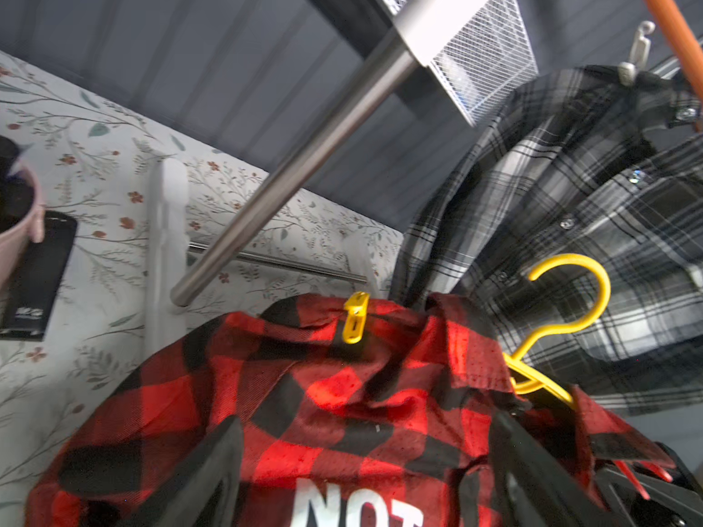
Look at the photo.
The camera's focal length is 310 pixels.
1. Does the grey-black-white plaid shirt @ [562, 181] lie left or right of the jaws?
right
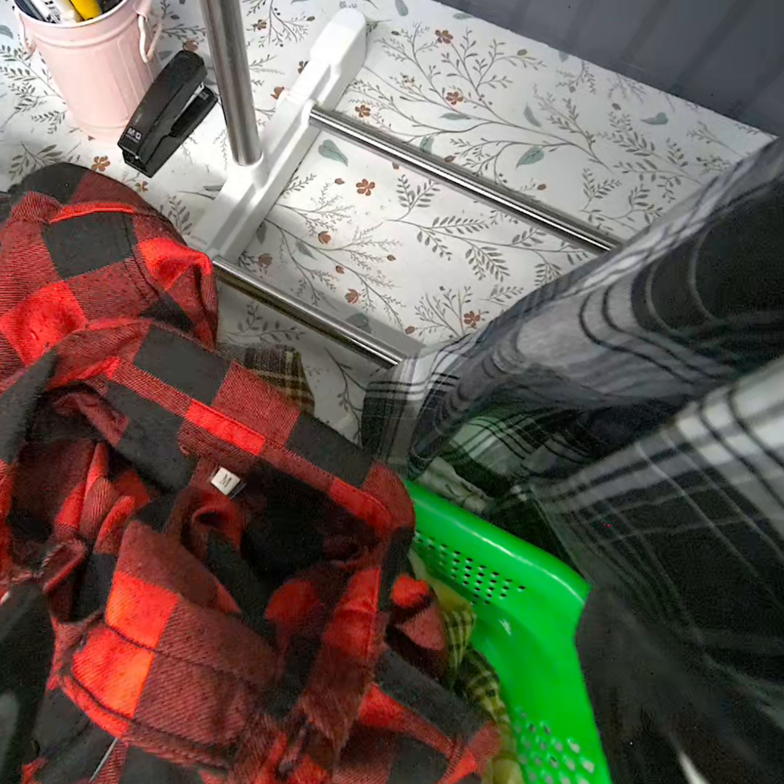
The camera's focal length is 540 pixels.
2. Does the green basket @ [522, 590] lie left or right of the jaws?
right
